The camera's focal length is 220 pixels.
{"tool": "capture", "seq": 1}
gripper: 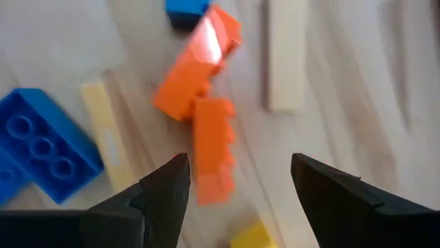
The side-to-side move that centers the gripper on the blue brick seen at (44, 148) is 4.7 inches to the left.
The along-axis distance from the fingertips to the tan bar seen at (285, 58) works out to 2.3 inches.
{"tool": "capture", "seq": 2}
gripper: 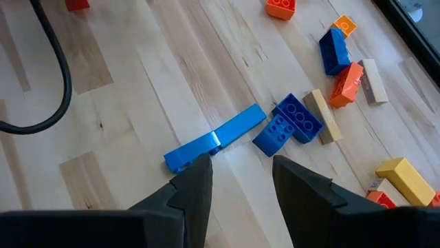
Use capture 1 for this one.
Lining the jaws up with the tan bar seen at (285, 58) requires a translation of 1.2 inches to the right and 1.7 inches up.
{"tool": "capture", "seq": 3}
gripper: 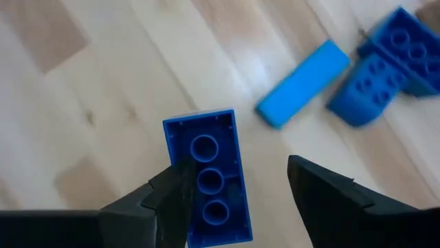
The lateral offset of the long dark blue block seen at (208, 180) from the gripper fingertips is 0.7 inches to the left.
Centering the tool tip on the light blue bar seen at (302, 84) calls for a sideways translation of 1.9 inches to the right.
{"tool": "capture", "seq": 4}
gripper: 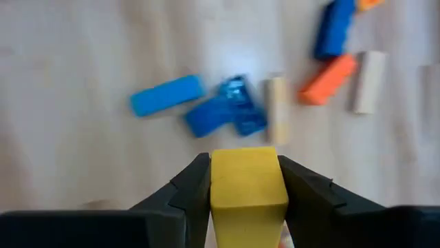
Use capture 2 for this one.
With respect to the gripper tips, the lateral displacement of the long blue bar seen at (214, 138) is 0.8 inches to the left.
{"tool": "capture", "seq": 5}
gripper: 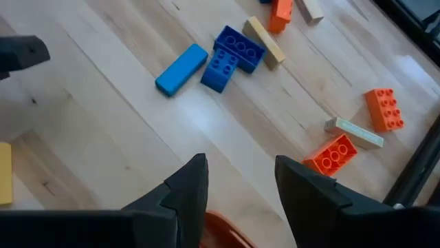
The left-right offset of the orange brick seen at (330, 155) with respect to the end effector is 5.0 inches to the right.
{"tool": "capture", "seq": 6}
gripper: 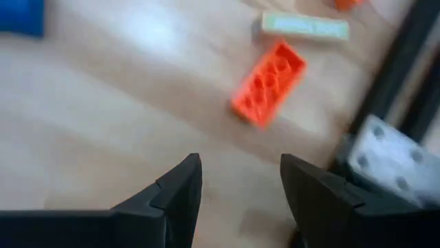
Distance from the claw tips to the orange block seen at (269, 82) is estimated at 3.8 inches.
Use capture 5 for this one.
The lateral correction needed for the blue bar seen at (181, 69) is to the left.
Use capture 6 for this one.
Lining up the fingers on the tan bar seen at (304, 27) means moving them 2.3 inches to the right and 2.6 inches up.
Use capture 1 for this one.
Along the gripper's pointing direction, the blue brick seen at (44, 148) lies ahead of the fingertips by 1.0 inches.
